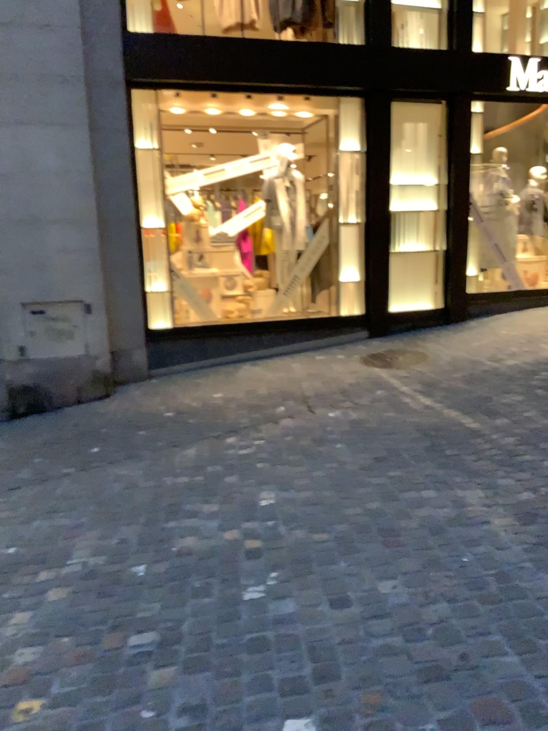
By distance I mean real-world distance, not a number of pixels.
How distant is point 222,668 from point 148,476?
2.00 meters

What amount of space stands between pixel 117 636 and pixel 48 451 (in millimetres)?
2666

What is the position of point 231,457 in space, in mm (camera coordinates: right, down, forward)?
(-273, 652, 4004)

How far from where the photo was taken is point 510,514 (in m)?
2.71

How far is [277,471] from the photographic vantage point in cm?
363

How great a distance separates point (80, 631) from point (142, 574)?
1.31 feet

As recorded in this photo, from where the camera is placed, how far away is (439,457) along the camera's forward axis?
3510mm

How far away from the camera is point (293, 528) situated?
2846 millimetres

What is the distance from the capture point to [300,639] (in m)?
2.02

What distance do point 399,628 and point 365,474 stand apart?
1409mm

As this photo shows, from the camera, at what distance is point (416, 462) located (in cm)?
347

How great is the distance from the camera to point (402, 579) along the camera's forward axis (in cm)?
230

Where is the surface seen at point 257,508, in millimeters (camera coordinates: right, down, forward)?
(-82, 774, 3133)

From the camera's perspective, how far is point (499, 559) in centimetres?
235

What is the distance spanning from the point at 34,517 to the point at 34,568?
2.17 feet

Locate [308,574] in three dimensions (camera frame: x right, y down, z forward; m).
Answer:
(0.14, 0.86, 2.43)

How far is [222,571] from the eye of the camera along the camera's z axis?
8.31ft
